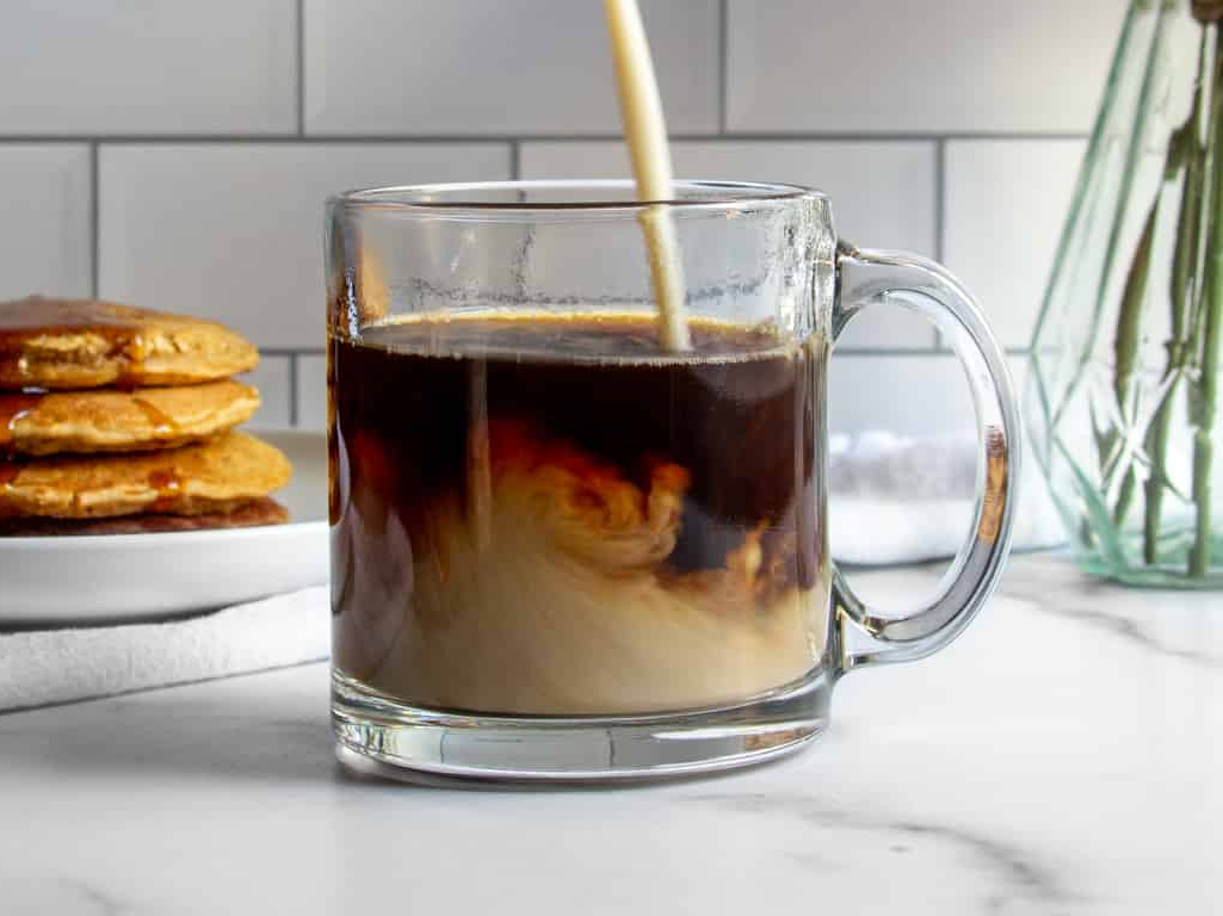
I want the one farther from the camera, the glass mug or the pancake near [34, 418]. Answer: the pancake
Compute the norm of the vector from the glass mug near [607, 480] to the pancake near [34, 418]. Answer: ~6.3 in
